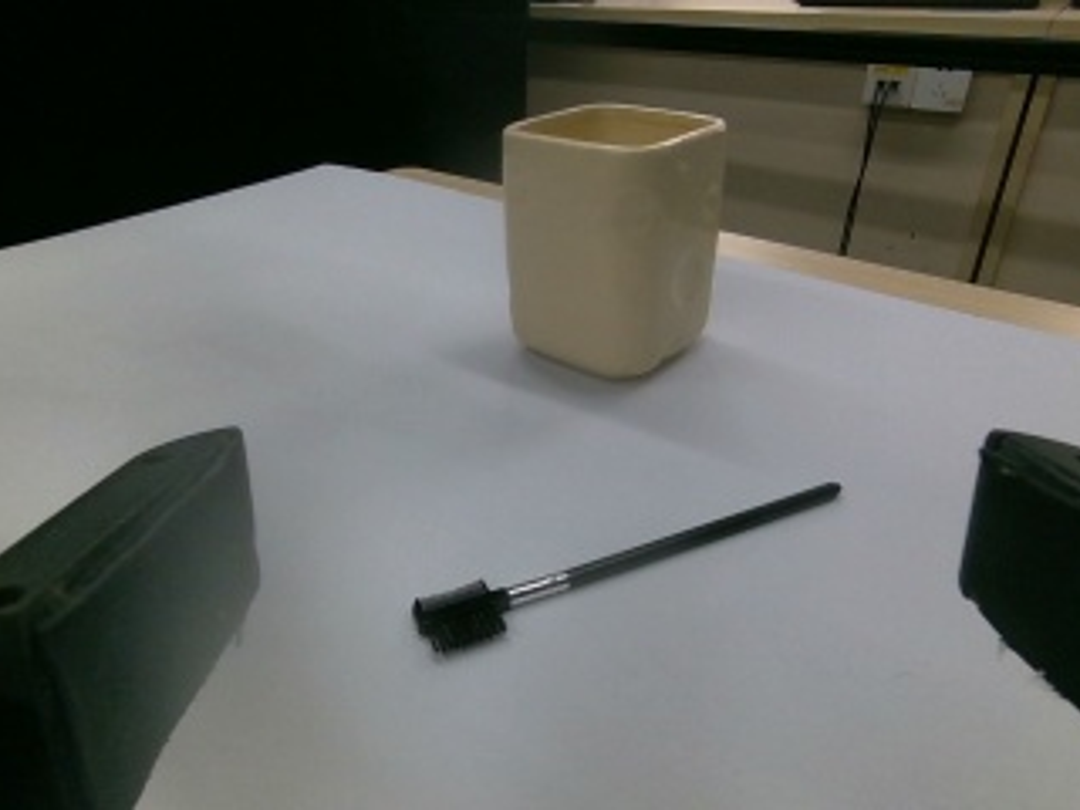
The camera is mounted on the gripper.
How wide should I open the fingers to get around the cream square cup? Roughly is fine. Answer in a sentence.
I'd say 0.10 metres.

